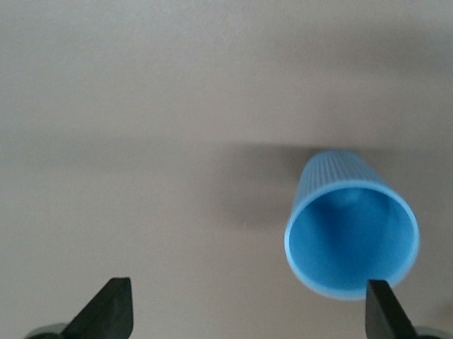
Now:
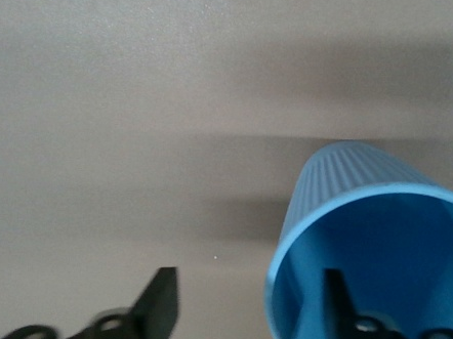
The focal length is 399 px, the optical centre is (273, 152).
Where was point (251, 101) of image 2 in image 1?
[272, 124]
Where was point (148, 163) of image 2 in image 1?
[202, 162]
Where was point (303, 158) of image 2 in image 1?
[305, 161]
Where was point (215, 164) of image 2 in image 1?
[247, 164]
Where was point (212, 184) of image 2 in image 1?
[245, 177]
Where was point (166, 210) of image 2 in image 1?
[213, 193]
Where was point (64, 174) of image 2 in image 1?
[146, 169]
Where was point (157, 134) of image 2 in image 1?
[209, 144]
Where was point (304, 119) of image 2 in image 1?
[306, 136]
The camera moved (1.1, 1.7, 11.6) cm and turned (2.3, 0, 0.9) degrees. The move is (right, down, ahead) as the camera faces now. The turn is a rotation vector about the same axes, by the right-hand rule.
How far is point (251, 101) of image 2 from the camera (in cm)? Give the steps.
In image 1: (272, 124)
Lens distortion: small
With the camera's turn undone = (272, 124) rotated by (-2.3, 0, -0.9) degrees = (272, 140)
Shift in y = 140 − 101 = 39 px
Pixels from centre = 140 − 152 = -12 px
Depth = (focal length × move down − pixels from centre × move ahead) / shift = (399 × 1.7 − (-12) × 11.6) / 39 = (678.3 − (-139.2)) / 39 = 817.5 / 39 = 21.0 cm
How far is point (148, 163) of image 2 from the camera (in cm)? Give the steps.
In image 1: (202, 162)
Lens distortion: small
With the camera's turn undone = (202, 162) rotated by (-2.3, 0, -0.9) degrees = (202, 179)
Shift in x = 202 − 148 = 54 px
Pixels from centre = 202 − 273 = -71 px
Depth = (focal length × move right − pixels from centre × move ahead) / shift = (399 × 1.1 − (-71) × 11.6) / 54 = (438.9 − (-823.6)) / 54 = 1262.5 / 54 = 23.4 cm
